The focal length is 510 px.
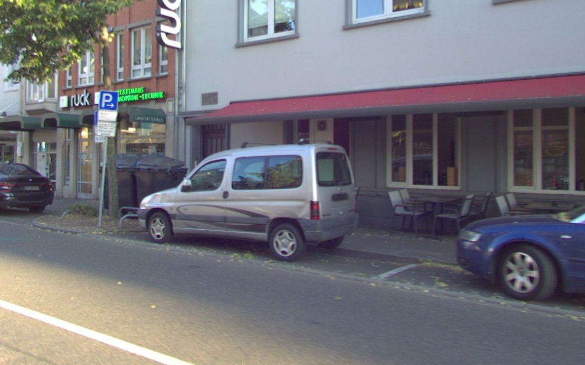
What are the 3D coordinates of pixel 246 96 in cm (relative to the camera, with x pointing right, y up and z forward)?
(-128, 230, 1375)

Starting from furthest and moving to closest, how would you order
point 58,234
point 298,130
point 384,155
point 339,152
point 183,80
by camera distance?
point 183,80, point 298,130, point 384,155, point 58,234, point 339,152

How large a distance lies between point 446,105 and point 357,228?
266 centimetres

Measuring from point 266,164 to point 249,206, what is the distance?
713mm

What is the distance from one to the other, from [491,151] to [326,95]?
3.96m

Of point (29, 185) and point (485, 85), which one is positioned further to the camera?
point (29, 185)

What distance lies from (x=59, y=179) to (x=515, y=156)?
15.5m

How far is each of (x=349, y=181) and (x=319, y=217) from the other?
110 centimetres

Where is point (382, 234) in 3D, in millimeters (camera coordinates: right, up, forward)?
(1841, -1024, 10678)

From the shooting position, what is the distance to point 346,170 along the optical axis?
328 inches

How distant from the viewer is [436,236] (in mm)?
9912

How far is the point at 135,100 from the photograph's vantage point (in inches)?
624

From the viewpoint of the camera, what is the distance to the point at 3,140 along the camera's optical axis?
22.5m

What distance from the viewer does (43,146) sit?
19928mm

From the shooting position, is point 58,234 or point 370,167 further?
point 370,167

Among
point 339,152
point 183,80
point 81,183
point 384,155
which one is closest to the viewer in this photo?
point 339,152

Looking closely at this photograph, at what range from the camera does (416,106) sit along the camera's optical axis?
9.21 m

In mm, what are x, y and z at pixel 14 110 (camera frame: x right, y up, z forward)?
(-11635, 2932, 20344)

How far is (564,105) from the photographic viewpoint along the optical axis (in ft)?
26.2

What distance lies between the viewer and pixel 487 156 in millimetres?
10448

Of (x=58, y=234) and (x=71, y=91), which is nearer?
(x=58, y=234)

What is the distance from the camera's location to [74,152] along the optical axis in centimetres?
1806

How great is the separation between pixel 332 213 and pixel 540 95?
3791 millimetres
